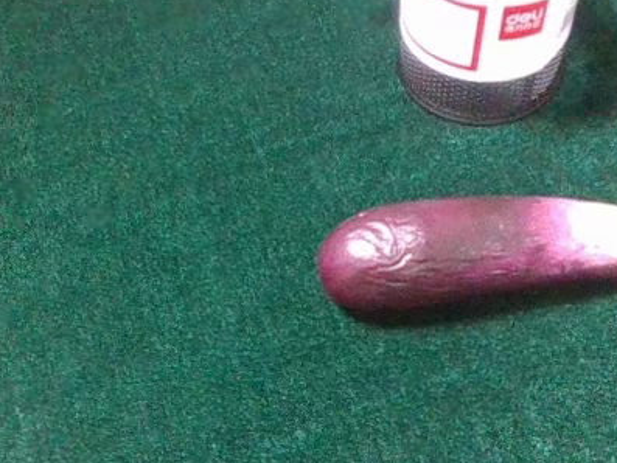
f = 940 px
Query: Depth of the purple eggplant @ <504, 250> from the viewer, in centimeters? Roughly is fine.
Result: Estimated at 38 centimeters.
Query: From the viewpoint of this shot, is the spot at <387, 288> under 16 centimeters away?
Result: no
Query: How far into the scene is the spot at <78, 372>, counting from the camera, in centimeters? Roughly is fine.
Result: Roughly 40 centimeters from the viewpoint.
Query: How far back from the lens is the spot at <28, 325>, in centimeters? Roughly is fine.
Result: Roughly 41 centimeters from the viewpoint.
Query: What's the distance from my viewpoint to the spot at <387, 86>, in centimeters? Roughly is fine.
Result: 47 centimeters from the camera.
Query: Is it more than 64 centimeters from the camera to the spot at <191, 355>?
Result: no
